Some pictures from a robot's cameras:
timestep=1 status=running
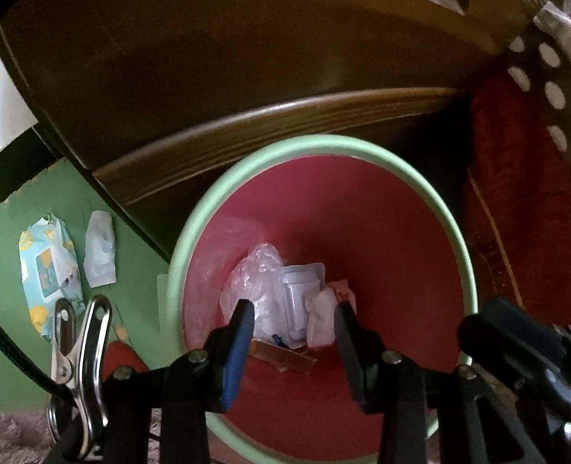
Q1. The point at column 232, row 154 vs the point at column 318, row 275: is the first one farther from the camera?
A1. No

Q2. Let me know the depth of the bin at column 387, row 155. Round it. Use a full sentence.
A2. The camera sees the bin at column 387, row 155 at a depth of 19 centimetres.

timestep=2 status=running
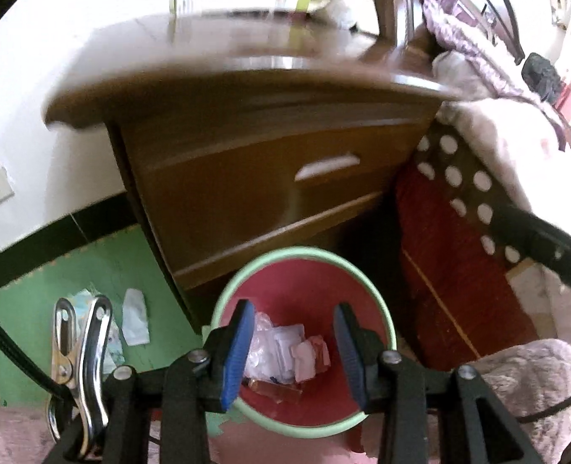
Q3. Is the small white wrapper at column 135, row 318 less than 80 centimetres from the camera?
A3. Yes

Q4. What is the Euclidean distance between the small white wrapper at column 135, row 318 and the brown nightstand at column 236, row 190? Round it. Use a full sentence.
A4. In the real scene, the small white wrapper at column 135, row 318 and the brown nightstand at column 236, row 190 are separated by 43 centimetres, point to point.

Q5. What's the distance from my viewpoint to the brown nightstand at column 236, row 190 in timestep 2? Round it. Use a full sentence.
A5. The brown nightstand at column 236, row 190 in timestep 2 has a depth from the camera of 22 centimetres.

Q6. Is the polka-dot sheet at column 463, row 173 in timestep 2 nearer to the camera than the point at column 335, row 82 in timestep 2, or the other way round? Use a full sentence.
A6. Looking at the point at column 335, row 82 in timestep 2 and the polka-dot sheet at column 463, row 173 in timestep 2, the camera sits closer to the point at column 335, row 82 in timestep 2.

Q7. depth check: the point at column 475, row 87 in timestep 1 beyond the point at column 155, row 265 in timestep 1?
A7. No

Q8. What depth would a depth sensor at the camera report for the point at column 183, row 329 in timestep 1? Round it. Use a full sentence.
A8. The camera is separated from the point at column 183, row 329 in timestep 1 by 14 centimetres.

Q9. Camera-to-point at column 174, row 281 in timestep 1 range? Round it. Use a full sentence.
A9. Along the camera's viewing axis, the point at column 174, row 281 in timestep 1 is 14 centimetres out.

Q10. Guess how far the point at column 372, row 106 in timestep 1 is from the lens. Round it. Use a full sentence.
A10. Relative to the camera, the point at column 372, row 106 in timestep 1 sits at a depth of 19 centimetres.

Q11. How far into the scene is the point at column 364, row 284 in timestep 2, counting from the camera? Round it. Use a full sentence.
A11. The depth of the point at column 364, row 284 in timestep 2 is 35 centimetres.

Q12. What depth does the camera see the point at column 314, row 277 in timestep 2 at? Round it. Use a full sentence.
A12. The depth of the point at column 314, row 277 in timestep 2 is 39 centimetres.

